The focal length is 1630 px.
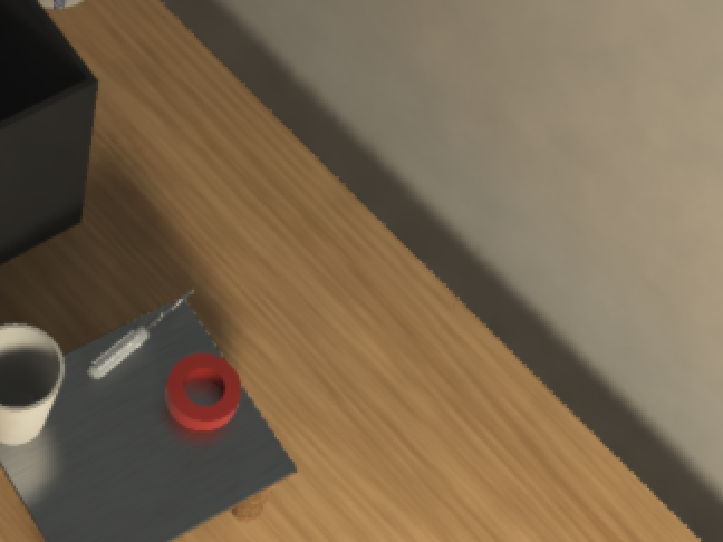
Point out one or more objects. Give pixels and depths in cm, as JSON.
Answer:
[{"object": "cup", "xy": [14, 380], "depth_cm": 121.4}]

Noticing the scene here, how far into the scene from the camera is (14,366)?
47.17 inches

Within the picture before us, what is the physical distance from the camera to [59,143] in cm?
127.4

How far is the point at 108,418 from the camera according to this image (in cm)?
123.3

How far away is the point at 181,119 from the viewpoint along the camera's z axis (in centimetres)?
149.5

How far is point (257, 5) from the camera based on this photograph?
5.343ft

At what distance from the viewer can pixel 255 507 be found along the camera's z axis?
4.247ft
